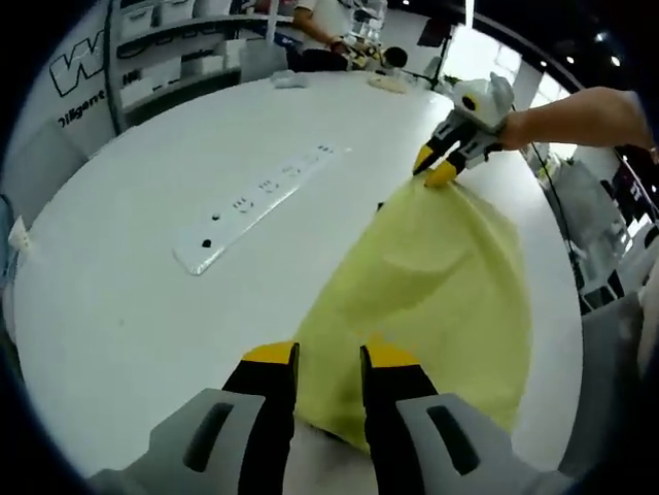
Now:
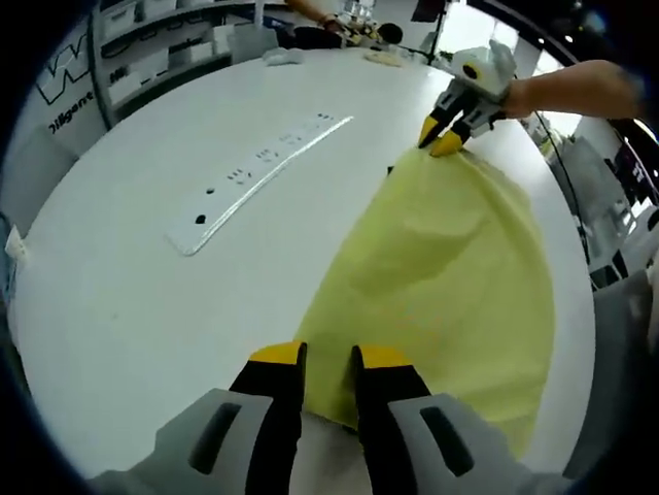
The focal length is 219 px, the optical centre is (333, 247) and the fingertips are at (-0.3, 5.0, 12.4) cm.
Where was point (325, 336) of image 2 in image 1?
[311, 356]
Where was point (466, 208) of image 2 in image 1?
[452, 242]
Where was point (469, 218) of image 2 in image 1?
[453, 251]
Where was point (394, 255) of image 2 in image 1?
[379, 286]
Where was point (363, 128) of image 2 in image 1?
[362, 158]
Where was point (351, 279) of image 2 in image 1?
[337, 308]
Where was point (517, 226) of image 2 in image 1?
[500, 259]
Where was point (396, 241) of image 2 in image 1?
[382, 274]
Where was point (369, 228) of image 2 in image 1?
[358, 260]
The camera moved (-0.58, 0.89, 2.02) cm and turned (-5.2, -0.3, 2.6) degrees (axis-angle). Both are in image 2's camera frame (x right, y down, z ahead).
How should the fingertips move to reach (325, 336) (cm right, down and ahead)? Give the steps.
In image 1: (311, 356)
Lens distortion: small
Without the rotation = (311, 356) rotated by (5.2, 0.3, -2.6) degrees = (317, 333)
Disparity in x = 317 - 325 = -8 px, too small to triangulate
Depth: about 12.5 cm
Right of the camera: about -0.5 cm
Down from the camera: about 5.4 cm
Offset = (right, down, depth) - fingertips = (-0.5, 5.4, 12.5) - (-0.3, 5.0, 12.4) = (-0.2, 0.4, 0.1) cm
If I closed now, would that point be between the fingertips? yes
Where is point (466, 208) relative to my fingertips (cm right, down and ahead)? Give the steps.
In image 1: (452, 242)
Lens distortion: too large to triangulate
Depth: about 20.0 cm
Right of the camera: about 14.2 cm
Down from the camera: about -4.1 cm
Offset = (right, down, depth) - fingertips = (14.2, -4.1, 20.0) - (-0.3, 5.0, 12.4) = (14.5, -9.1, 7.6) cm
If I closed now, would that point be between the fingertips? no
